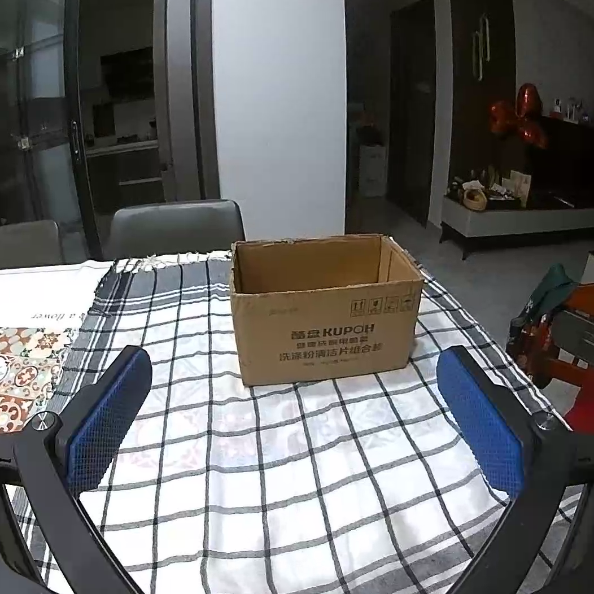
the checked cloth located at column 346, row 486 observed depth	30.0 centimetres
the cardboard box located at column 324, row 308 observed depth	39.5 centimetres
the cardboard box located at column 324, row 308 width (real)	22.7 centimetres
